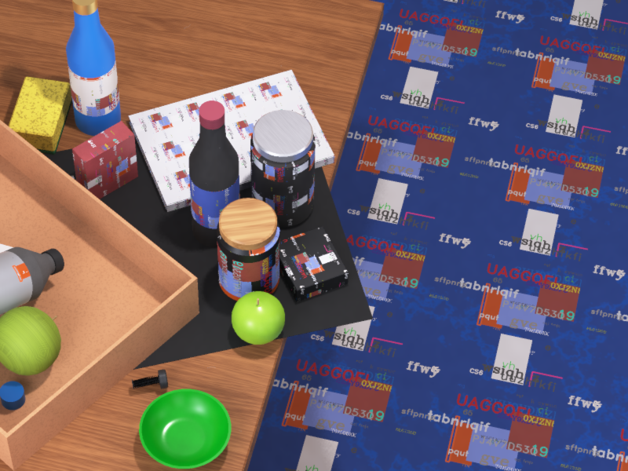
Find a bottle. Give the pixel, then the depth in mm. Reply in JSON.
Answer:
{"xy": [92, 71], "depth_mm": 2401}

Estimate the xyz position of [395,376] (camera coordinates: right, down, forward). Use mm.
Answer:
(129, 223, 3056)

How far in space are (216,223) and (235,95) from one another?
0.239 metres

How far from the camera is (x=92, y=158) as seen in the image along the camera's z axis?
7.782ft

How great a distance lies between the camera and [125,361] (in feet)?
7.435

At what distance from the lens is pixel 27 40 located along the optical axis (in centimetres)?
259.8

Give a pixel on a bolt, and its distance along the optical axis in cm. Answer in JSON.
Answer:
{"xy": [152, 381], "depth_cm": 226.8}

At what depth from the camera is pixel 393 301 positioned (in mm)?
3141

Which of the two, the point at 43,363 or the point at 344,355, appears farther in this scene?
the point at 344,355

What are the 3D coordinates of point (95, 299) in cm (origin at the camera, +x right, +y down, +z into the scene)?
(-26.6, 7.8, 234.9)

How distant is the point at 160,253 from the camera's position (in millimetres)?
2304

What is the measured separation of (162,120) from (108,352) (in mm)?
402

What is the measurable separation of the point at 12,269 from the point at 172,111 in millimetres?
364

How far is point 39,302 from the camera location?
234.5 cm

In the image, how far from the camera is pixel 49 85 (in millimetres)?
2501

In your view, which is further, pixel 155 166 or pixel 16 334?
pixel 155 166

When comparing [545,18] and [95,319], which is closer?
[95,319]

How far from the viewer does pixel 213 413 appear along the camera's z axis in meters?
2.246

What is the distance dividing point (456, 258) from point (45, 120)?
0.948 meters
